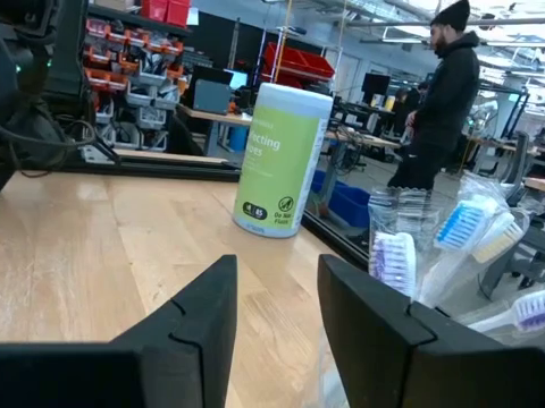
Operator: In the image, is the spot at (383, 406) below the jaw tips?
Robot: Yes
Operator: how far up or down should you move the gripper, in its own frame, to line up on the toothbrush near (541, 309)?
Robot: Down by 4.6cm
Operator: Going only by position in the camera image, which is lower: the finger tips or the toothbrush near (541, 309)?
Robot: The toothbrush near (541, 309)
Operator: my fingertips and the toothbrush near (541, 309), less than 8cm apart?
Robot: No
